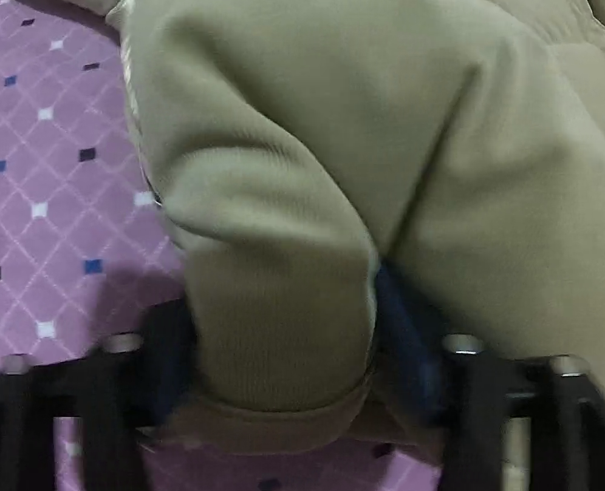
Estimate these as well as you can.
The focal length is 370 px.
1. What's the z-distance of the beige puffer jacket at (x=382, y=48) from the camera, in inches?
3.1 inches
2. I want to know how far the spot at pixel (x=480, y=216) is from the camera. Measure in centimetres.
8.6 centimetres
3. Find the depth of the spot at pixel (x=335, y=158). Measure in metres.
0.087 metres
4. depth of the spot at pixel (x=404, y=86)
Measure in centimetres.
8.1 centimetres
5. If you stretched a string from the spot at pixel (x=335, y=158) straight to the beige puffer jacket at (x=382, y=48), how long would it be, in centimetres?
2.9 centimetres
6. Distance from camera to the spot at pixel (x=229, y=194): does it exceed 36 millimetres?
Yep
